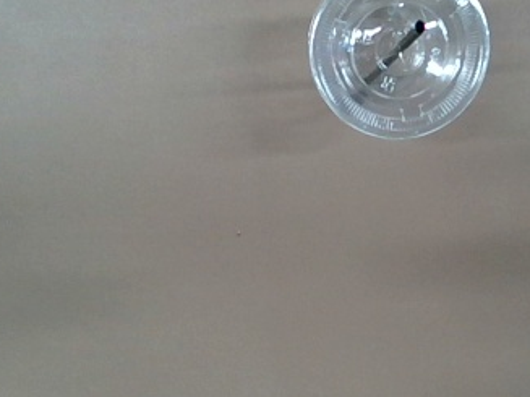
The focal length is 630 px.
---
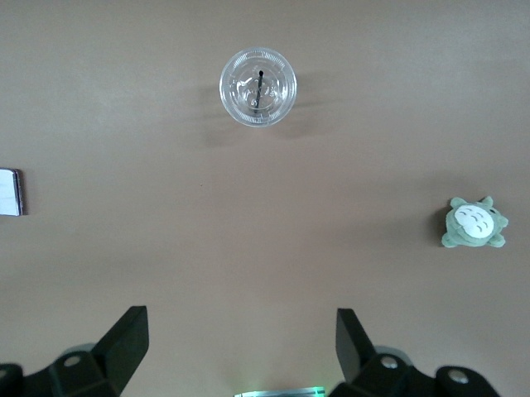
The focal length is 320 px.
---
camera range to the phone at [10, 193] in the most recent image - 56.9 cm
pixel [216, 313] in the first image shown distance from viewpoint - 54.1 cm
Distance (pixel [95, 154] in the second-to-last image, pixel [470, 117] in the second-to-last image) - 30.2 cm
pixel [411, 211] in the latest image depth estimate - 59.2 cm
